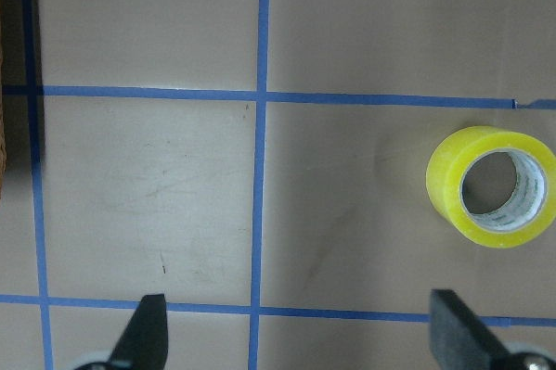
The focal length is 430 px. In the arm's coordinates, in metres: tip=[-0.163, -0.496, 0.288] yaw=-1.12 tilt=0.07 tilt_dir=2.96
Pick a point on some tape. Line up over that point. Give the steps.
Tape: at (528, 212)
Spot straight below the gripper: (285, 158)
Offset right in the picture ≈ 0.231 m
Offset up in the picture ≈ -0.048 m
Picture right, in the arm's axes = (cos(yaw), sin(yaw)) = (cos(-1.12), sin(-1.12)) = (0.436, -0.900)
Picture up, in the arm's axes = (-sin(yaw), cos(yaw)) = (0.900, 0.436)
Move = offset right × picture right + offset up × picture up = 0.231 × (0.436, -0.900) + (-0.048) × (0.900, 0.436) = (0.058, -0.229) m
Target = tip + move = (-0.163, -0.496) + (0.058, -0.229) = (-0.105, -0.725) m
Distance to move = √(0.058² + (-0.229)²) = 0.236 m
Already lined up (within 0.02 m)? 0.236 ≥ 0.02, so no
